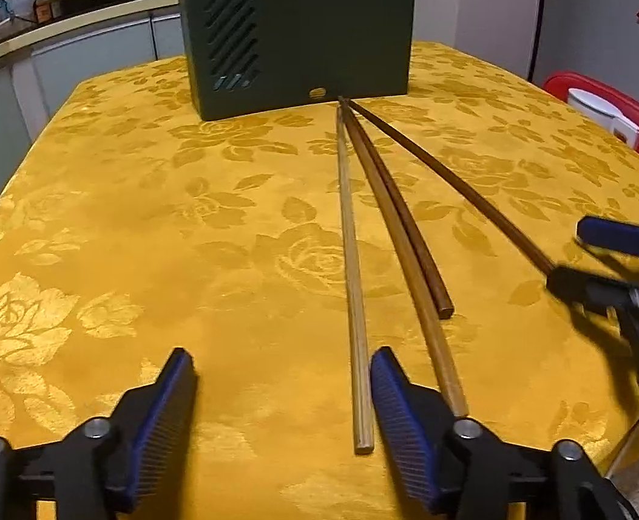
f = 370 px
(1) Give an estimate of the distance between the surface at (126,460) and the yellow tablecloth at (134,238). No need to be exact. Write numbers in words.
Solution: Fourteen centimetres
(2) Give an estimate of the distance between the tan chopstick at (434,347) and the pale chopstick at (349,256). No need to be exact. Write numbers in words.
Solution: Six centimetres
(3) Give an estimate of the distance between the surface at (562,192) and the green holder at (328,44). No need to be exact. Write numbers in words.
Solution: Twenty-two centimetres
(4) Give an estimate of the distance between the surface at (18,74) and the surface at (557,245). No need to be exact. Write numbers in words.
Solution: One hundred twenty-three centimetres
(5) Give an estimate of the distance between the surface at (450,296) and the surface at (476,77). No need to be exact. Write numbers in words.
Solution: Forty-two centimetres
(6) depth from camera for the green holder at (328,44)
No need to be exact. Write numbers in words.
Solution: Twenty-nine centimetres
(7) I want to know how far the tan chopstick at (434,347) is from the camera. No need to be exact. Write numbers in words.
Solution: Thirteen centimetres
